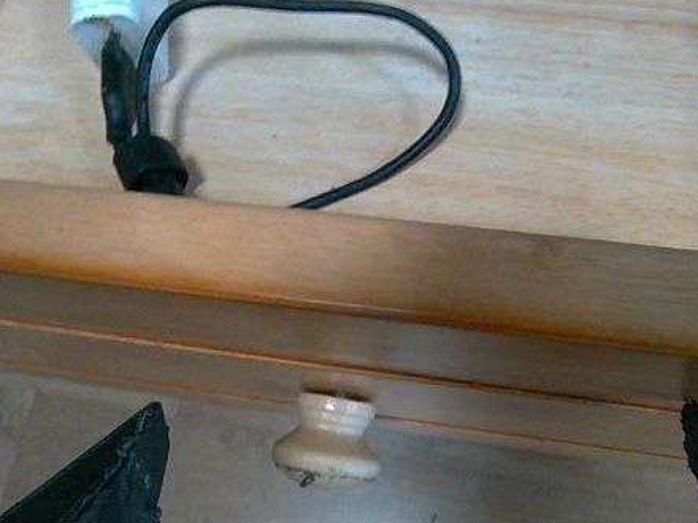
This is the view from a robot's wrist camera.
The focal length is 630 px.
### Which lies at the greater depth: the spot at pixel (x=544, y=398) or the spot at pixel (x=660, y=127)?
the spot at pixel (x=660, y=127)

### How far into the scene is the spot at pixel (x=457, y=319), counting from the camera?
approximately 7.8 cm

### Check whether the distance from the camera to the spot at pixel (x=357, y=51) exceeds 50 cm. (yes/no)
no

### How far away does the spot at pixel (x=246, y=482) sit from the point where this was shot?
approximately 46.3 cm

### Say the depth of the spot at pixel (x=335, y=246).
approximately 8.2 cm

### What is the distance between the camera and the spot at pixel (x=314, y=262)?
approximately 8.2 cm

